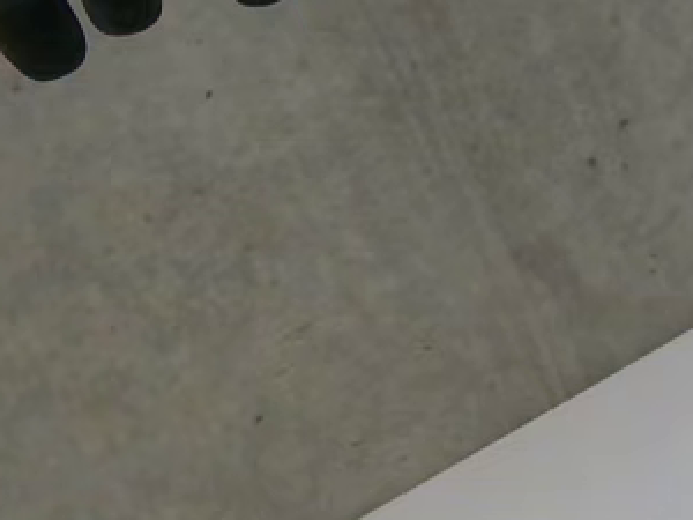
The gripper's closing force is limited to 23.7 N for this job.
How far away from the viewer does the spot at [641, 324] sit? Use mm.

694

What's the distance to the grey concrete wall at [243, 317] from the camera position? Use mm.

645

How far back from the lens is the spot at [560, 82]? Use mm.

679

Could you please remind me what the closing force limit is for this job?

The closing force limit is 23.7 N.

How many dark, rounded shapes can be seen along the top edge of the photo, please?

Three

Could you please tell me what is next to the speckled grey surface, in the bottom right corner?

A plain white surface

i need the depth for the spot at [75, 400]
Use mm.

628

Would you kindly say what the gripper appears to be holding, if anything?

Nothing that can be seen

